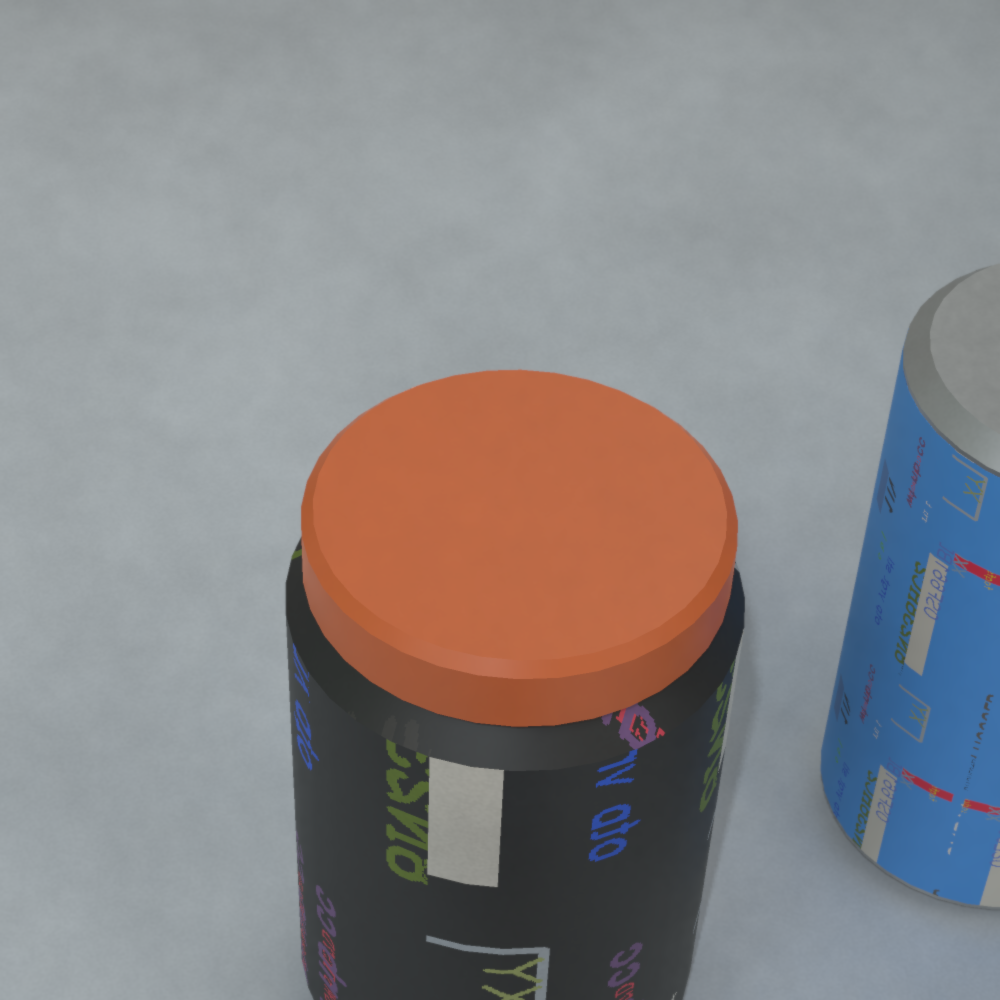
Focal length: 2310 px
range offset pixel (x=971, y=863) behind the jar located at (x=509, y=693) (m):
0.106
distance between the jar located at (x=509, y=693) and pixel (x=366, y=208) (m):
0.304
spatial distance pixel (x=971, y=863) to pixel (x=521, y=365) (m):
0.189
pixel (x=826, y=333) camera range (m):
0.598
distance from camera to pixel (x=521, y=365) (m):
0.585
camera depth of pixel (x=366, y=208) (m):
0.630
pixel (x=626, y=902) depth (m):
0.391
